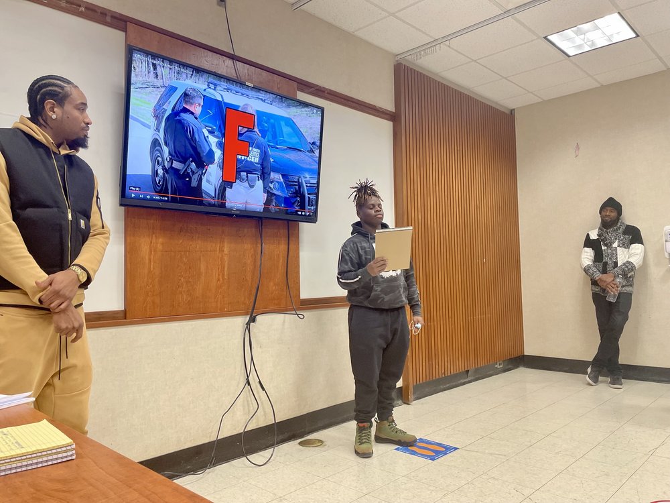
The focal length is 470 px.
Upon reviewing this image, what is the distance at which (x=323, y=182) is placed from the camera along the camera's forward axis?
350 cm

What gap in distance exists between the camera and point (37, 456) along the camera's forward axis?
79 centimetres

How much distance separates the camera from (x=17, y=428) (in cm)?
92

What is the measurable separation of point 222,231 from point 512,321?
12.7 ft

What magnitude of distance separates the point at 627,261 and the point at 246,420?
3.87m

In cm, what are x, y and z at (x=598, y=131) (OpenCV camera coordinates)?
(284, -130, 511)

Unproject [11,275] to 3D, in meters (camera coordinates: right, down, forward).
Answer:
(-1.01, 0.07, 1.48)

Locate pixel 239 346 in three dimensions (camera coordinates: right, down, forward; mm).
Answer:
(-582, 578, 2895)

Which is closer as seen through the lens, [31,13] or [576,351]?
[31,13]

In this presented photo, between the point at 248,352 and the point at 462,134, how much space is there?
326 centimetres

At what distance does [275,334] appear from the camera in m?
3.09

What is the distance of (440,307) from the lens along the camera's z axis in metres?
4.44

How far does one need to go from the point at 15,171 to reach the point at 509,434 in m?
3.10

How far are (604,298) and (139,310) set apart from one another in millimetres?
4295

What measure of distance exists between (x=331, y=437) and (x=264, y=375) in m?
0.65

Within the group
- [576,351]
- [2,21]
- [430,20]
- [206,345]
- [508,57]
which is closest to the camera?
[2,21]

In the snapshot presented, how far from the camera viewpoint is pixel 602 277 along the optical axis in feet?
15.1

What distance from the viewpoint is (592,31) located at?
3.94 metres

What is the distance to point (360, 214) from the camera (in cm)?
313

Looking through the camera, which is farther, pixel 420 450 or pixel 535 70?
pixel 535 70

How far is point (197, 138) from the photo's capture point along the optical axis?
2.59 m

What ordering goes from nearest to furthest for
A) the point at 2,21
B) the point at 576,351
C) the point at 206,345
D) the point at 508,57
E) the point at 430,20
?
1. the point at 2,21
2. the point at 206,345
3. the point at 430,20
4. the point at 508,57
5. the point at 576,351

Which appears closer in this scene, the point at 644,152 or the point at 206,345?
the point at 206,345
